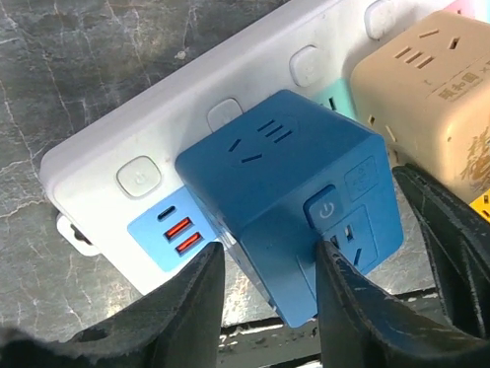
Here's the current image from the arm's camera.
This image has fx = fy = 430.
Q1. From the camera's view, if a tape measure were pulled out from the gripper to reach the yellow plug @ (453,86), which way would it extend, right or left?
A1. right

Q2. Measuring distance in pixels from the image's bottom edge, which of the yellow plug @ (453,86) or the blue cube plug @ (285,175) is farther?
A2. the yellow plug

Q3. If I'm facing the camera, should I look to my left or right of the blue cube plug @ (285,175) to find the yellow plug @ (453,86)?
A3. left

